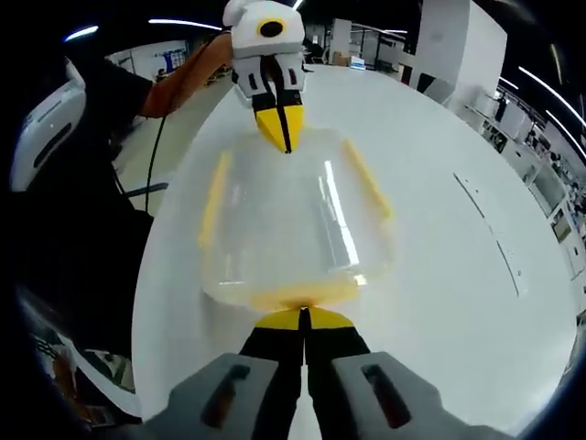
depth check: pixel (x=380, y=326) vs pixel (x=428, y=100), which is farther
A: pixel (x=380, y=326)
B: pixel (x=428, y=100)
B

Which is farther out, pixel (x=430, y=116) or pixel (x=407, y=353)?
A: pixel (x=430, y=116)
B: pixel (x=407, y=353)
A

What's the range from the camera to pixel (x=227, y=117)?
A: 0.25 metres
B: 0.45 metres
B

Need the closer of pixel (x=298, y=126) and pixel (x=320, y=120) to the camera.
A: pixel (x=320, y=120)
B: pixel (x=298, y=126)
B

